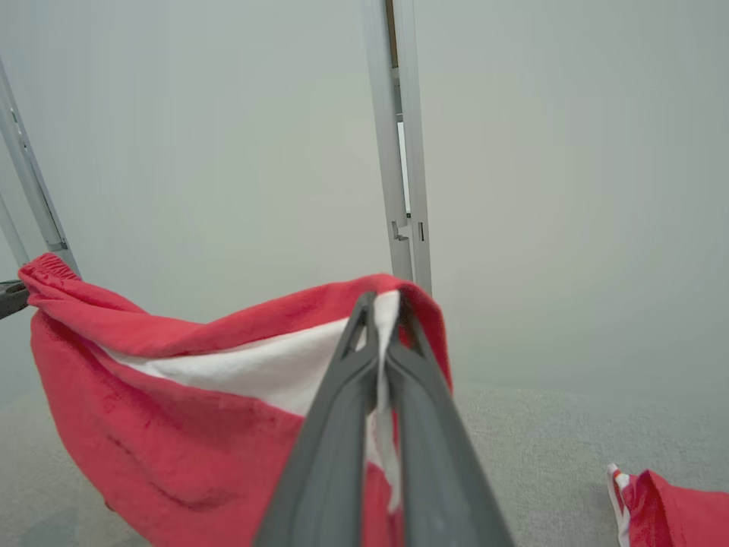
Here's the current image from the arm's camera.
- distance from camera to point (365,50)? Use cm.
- Approximately 62.0 cm.
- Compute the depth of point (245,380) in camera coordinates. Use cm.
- Approximately 15.9 cm.
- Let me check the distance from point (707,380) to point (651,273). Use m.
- Approximately 0.216 m.
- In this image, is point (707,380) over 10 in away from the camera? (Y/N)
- Y.
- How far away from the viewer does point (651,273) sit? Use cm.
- Approximately 57.3 cm.
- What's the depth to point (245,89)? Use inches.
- Approximately 28.5 in.
